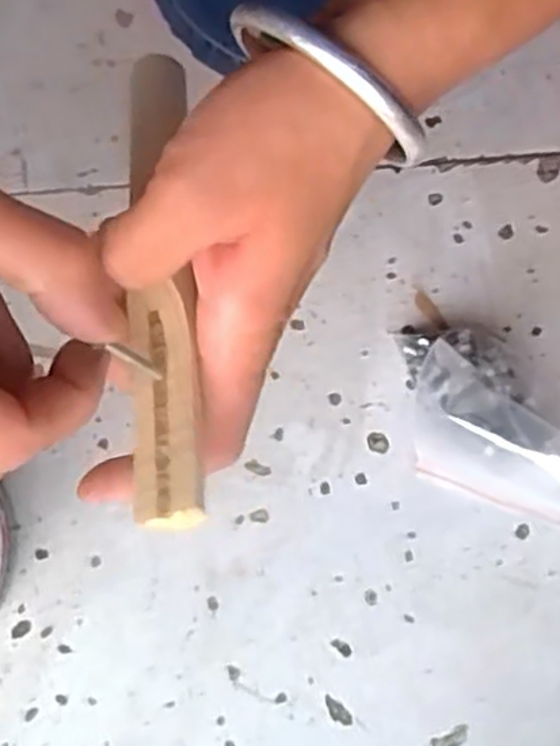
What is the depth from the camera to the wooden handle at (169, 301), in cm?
27.0
